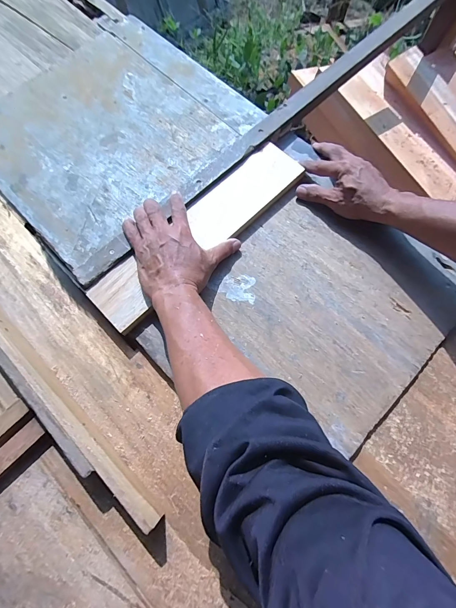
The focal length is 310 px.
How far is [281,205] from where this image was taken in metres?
0.47

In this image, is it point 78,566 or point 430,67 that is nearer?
point 78,566

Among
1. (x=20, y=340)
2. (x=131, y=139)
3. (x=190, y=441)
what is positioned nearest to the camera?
(x=190, y=441)

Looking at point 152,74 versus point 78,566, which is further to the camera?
point 152,74

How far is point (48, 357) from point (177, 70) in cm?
54.2

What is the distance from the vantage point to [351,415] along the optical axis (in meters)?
0.37

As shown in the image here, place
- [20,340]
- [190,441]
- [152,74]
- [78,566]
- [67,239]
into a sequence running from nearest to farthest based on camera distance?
[190,441]
[78,566]
[20,340]
[67,239]
[152,74]

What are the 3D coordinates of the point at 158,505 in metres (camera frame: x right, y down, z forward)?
(-0.081, 0.232, 0.356)

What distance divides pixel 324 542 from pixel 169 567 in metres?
0.28

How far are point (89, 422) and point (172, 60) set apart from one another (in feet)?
2.07

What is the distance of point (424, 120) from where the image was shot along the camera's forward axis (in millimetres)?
656

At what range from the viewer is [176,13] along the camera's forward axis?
1.53 metres

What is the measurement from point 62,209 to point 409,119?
0.72 m

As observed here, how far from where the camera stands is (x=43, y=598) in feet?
1.09

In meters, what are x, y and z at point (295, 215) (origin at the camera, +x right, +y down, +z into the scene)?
(0.101, -0.132, 0.462)

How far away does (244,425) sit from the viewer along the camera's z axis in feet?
0.64

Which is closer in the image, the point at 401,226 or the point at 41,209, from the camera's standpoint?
the point at 401,226

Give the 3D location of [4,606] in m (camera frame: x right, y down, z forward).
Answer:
(-0.240, 0.324, 0.331)

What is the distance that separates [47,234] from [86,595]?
452 millimetres

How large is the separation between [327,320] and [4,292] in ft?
1.50

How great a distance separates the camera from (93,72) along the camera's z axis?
56.7 cm

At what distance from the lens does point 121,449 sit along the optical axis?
377 mm

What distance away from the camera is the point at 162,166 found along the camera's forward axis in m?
0.50
